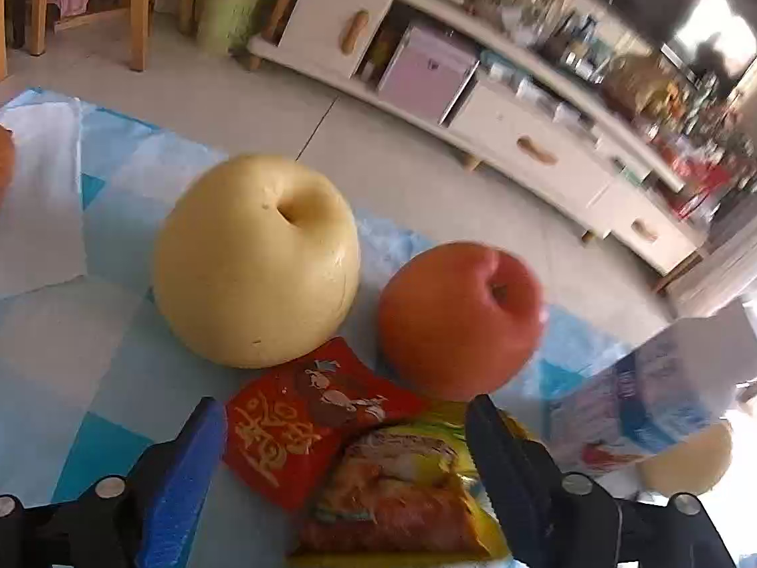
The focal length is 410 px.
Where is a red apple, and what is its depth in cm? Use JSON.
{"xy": [459, 318], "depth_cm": 15.0}
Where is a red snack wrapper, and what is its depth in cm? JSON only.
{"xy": [292, 417], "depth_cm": 13.6}
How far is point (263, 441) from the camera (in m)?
0.131
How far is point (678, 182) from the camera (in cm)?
101.5
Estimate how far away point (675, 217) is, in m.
1.101
